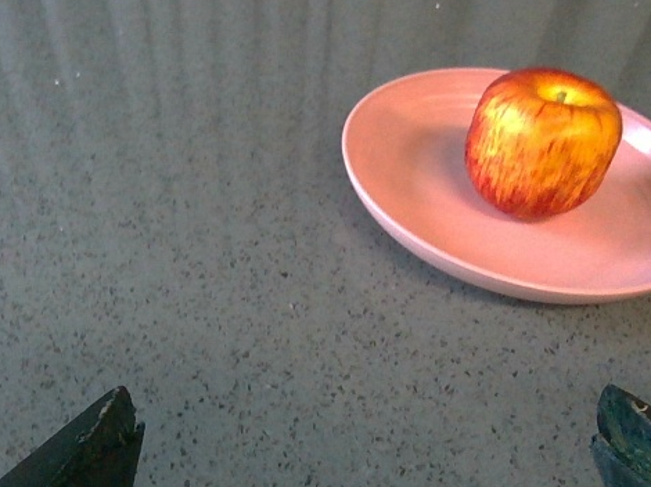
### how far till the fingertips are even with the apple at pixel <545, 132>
16.9 cm more.

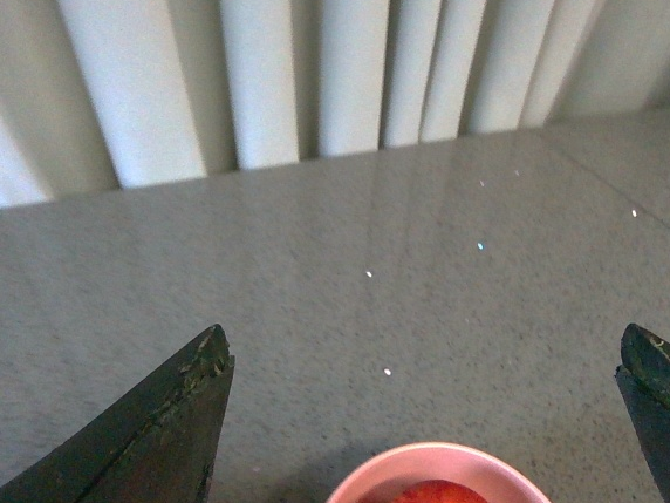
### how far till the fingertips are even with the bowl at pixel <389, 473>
6.9 cm more.

